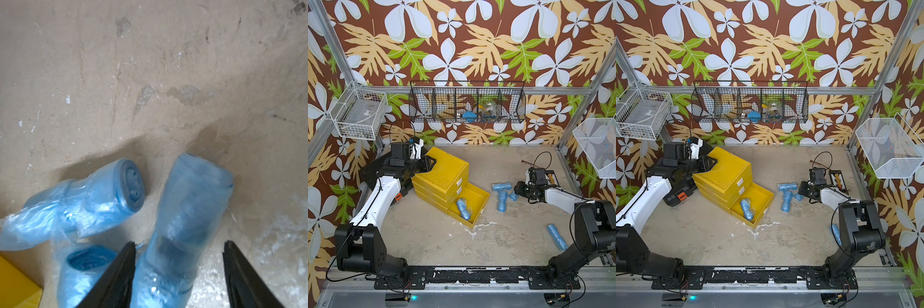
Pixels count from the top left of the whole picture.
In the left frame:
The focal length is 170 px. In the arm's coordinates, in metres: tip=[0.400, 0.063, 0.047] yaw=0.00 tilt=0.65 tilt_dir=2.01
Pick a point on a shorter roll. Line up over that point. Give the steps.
Shorter roll: at (84, 268)
Where the gripper would land: (181, 248)
Error right in the picture ~ -0.073 m
Error up in the picture ~ -0.023 m
Picture right, in the arm's axes = (cos(yaw), sin(yaw)) = (cos(0.00), sin(0.00)) = (1.000, 0.000)
Picture up, in the arm's axes = (-sin(yaw), cos(yaw)) = (0.000, 1.000)
Move = error right * picture right + error up * picture up = -0.073 * (1.000, 0.000) + (-0.023) * (0.000, 1.000) = (-0.073, -0.023) m
Target = tip + move = (0.400, 0.063) + (-0.073, -0.023) = (0.327, 0.040) m
Length of the move = sqrt((-0.073)**2 + (-0.023)**2) = 0.077 m
Lined up already (within 0.02 m)? 0.077 >= 0.02, so no
